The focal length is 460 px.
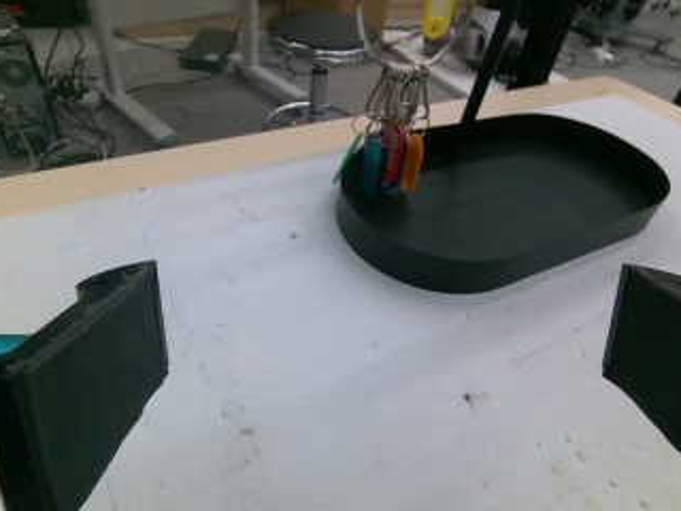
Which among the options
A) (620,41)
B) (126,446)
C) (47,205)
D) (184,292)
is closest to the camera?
(126,446)

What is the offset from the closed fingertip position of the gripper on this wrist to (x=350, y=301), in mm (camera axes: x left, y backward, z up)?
(3, -170, -21)

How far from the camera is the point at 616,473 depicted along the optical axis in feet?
0.73

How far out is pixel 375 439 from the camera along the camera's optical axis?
22.1 cm

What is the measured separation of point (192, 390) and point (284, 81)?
185.9 cm

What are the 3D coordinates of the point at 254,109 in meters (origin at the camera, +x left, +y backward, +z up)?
(0.344, -1.836, 0.580)

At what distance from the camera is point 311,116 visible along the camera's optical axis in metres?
1.48

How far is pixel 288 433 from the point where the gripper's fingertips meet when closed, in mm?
135

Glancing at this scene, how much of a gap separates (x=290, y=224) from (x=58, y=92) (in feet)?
5.79

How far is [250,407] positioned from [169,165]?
252 millimetres

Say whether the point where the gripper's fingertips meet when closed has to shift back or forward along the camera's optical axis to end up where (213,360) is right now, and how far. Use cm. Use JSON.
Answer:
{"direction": "forward", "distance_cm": 12.9}

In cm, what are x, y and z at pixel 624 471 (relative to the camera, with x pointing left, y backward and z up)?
(-13.8, -22.3, -10.5)

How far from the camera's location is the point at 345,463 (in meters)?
0.21

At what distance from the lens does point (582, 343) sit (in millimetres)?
280

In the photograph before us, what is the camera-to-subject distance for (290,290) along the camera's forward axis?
0.936 ft

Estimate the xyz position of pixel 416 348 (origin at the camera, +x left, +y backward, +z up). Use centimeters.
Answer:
(-4.3, -26.3, -5.3)

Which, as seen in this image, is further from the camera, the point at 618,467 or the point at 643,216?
the point at 643,216

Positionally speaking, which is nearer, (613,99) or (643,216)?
(643,216)

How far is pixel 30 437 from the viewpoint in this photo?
5.4 cm

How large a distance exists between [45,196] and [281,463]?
0.910 feet

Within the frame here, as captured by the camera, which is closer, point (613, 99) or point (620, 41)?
point (613, 99)

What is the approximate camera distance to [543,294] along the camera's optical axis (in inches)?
12.08

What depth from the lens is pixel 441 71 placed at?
2301mm

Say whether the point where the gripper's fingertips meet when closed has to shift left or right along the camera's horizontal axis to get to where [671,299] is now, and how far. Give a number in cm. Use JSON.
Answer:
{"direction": "right", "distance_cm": 4.8}

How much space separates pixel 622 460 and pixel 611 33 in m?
3.66

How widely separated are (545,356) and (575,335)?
30mm

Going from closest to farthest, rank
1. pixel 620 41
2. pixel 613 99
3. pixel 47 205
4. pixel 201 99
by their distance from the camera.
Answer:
pixel 47 205, pixel 613 99, pixel 201 99, pixel 620 41
